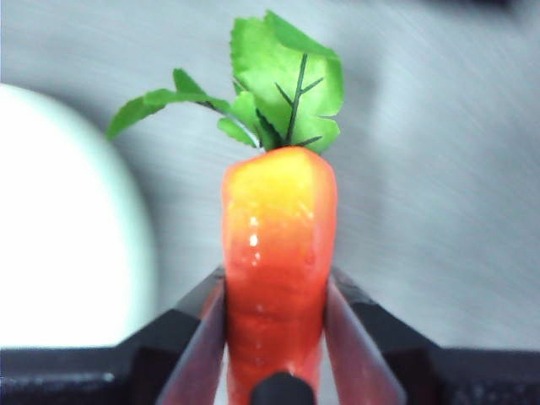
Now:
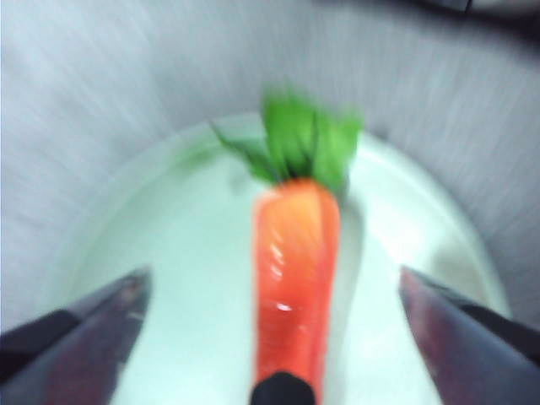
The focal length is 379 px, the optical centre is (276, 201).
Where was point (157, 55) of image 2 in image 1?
out of view
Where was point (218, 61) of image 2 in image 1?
out of view
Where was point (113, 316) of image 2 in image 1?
on the gripper
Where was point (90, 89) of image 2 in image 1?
out of view
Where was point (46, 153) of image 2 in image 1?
out of view
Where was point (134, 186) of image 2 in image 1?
out of view
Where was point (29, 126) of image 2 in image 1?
out of view
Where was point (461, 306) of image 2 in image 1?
on the gripper
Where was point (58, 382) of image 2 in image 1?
on the gripper
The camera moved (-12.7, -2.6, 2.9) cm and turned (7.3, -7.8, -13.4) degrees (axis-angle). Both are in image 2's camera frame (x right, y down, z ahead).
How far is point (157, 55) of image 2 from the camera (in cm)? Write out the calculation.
Match in image 1: out of view, so can't triangulate
Depth ≈ 25.6 cm
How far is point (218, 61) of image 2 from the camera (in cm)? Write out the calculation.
Match in image 1: out of view, so can't triangulate
Depth ≈ 24.4 cm
